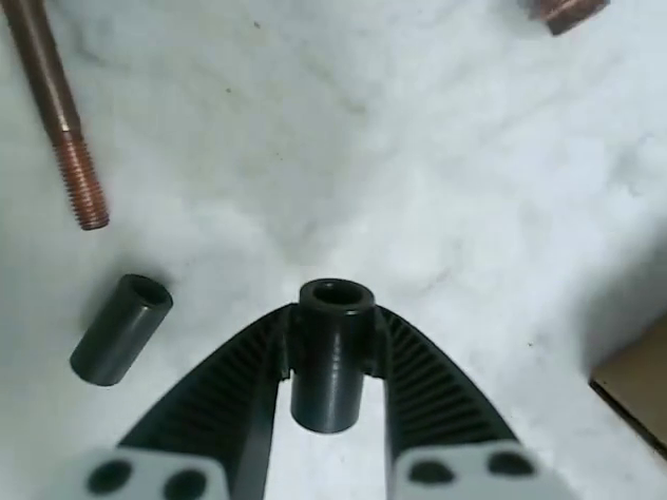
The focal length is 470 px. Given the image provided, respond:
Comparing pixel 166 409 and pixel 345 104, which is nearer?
pixel 166 409

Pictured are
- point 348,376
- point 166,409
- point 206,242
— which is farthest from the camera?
point 206,242

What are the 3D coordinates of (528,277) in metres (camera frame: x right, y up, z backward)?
(0.061, -0.009, -0.148)

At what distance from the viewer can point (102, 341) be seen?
14.1 centimetres

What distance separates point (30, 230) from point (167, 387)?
64 millimetres

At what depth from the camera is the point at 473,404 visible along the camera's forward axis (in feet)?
0.303

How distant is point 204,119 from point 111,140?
2.7 centimetres

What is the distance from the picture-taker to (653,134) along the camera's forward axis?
0.443 feet

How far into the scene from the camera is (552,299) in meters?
0.150

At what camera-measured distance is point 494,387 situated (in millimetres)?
160

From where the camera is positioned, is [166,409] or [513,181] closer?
[166,409]

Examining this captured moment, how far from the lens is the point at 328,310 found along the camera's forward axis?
4.62 inches

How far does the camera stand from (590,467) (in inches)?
6.67

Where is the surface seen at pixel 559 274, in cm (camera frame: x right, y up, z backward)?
(7.1, -0.8, -14.8)

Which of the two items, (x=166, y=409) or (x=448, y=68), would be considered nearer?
(x=166, y=409)

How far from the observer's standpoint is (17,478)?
0.559 feet

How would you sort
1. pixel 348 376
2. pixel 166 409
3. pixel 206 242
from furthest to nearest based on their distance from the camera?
pixel 206 242, pixel 348 376, pixel 166 409

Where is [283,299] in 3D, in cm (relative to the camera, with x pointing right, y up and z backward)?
(-1.6, -1.5, -15.0)

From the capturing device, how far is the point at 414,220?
0.143 m

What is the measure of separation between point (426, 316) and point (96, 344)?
10.0 centimetres

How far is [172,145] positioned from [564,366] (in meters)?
0.142

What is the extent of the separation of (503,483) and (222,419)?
1.98 inches

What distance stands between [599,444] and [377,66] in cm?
14.9
